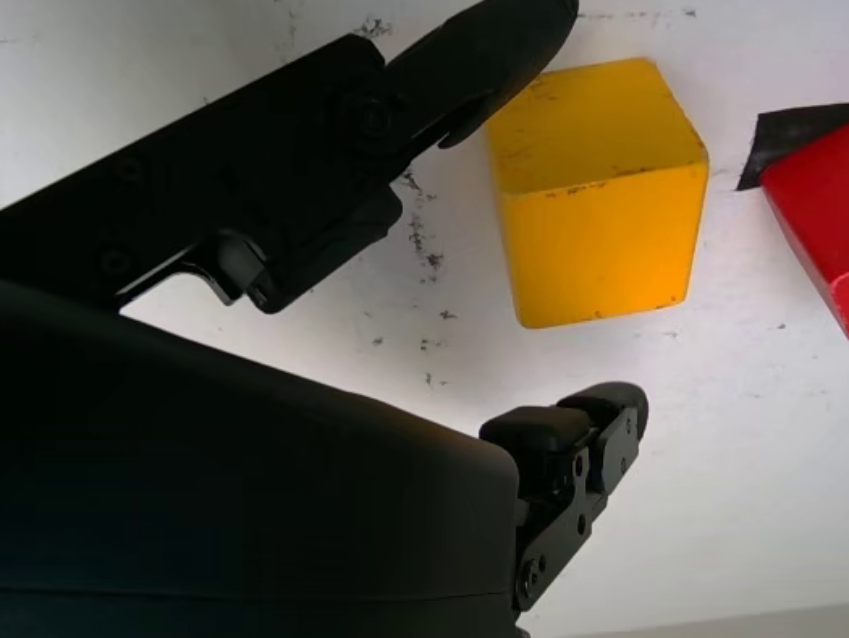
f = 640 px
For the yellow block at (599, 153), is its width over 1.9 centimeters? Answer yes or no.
yes
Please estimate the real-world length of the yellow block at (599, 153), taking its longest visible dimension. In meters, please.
0.065 meters
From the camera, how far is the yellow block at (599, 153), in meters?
0.144 meters
